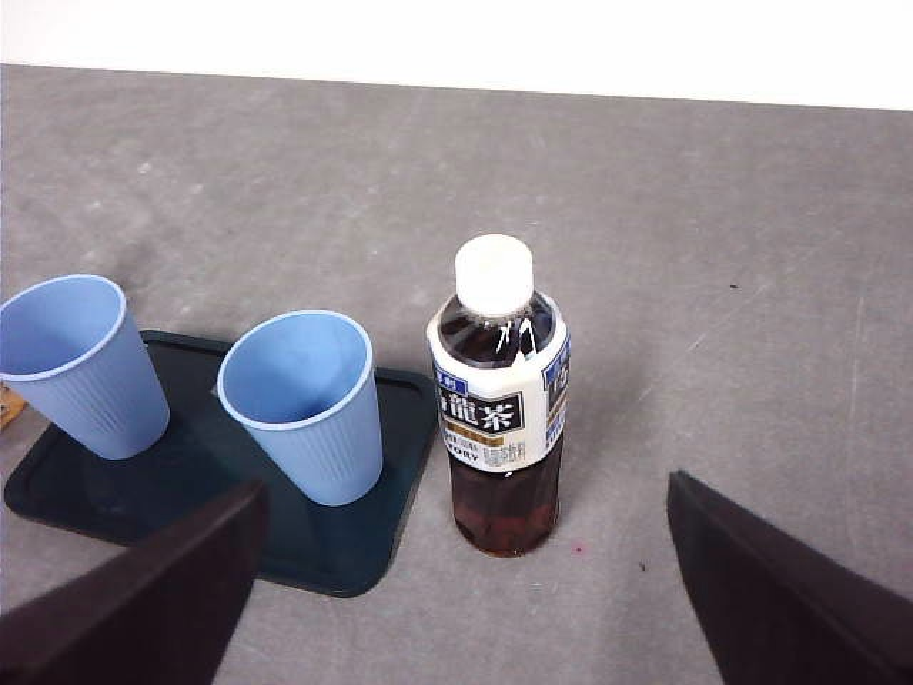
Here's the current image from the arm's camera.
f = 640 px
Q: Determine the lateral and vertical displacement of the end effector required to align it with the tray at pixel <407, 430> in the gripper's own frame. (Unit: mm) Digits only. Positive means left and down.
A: [41, 143]
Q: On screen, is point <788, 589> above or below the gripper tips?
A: below
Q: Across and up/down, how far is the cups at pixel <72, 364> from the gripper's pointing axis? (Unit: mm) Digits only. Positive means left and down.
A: [218, 69]
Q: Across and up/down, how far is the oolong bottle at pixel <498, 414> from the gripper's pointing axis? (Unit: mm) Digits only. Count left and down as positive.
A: [-12, 56]
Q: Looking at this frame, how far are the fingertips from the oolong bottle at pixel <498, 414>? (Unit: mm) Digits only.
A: 150
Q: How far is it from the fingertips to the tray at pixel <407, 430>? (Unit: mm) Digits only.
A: 317
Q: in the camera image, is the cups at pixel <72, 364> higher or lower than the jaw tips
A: higher
